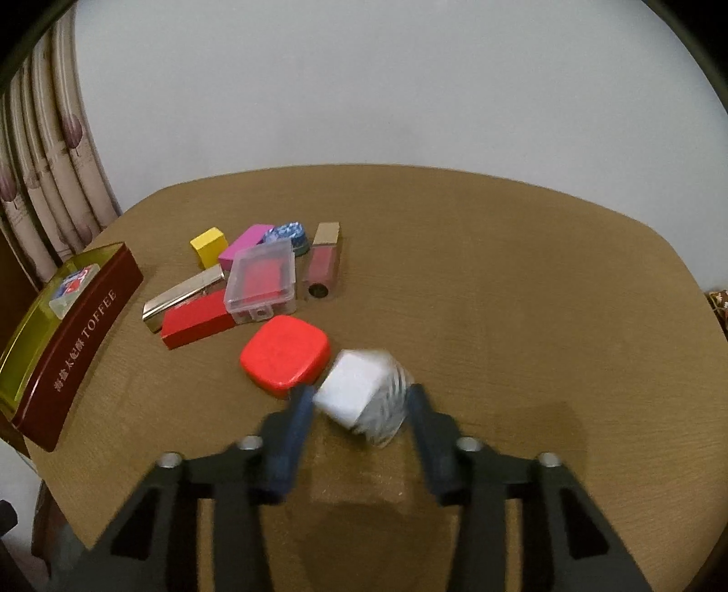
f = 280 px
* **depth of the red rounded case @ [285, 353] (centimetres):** 15.1
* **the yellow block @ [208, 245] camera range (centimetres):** 23.1
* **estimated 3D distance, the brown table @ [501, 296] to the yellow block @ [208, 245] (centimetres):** 25.6
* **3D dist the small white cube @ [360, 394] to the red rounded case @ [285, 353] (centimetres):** 5.5
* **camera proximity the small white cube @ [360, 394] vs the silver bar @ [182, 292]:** small white cube
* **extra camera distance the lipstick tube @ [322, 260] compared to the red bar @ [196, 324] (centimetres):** 3.4
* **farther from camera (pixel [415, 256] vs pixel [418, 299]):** pixel [415, 256]
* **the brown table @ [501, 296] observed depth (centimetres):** 19.5
